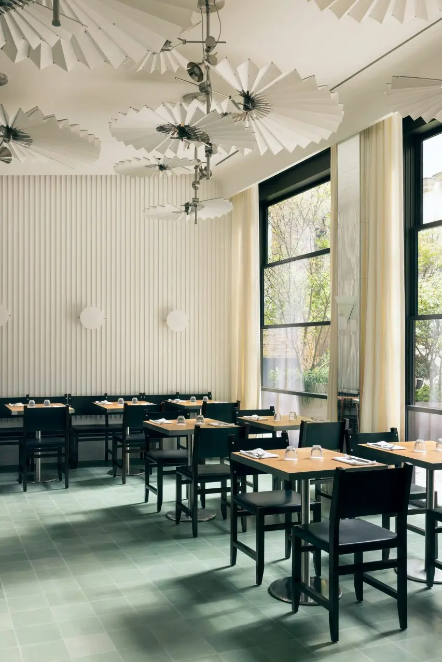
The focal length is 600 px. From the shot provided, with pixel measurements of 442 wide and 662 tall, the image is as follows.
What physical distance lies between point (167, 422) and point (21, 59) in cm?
358

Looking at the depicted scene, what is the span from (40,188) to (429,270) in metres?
5.35

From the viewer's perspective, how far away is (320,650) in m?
2.87

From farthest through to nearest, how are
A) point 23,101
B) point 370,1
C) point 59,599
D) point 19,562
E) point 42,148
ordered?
point 23,101, point 42,148, point 19,562, point 59,599, point 370,1

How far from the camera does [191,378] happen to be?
877cm

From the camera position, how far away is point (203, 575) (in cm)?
387

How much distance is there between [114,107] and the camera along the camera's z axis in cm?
602

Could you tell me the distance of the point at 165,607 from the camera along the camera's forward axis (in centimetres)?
337

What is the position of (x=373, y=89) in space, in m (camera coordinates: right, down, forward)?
(1.42, -2.25, 5.56)

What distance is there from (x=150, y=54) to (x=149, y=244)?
14.7 ft

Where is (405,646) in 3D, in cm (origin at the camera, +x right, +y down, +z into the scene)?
(90, 154, 291)

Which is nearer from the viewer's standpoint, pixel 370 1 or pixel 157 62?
pixel 370 1

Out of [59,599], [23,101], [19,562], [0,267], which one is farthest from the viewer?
[0,267]

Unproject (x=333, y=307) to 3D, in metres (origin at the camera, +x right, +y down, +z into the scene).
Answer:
(1.19, -0.25, 6.32)

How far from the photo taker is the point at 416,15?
9.57 ft

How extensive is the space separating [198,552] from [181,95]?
4.13m

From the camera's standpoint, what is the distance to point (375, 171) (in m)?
5.73

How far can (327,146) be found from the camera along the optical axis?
639 cm

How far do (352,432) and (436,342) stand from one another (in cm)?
118

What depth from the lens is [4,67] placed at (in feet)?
16.7

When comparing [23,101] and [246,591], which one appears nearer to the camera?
[246,591]

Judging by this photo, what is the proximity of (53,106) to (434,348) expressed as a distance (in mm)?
4387

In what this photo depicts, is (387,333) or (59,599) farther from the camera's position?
(387,333)
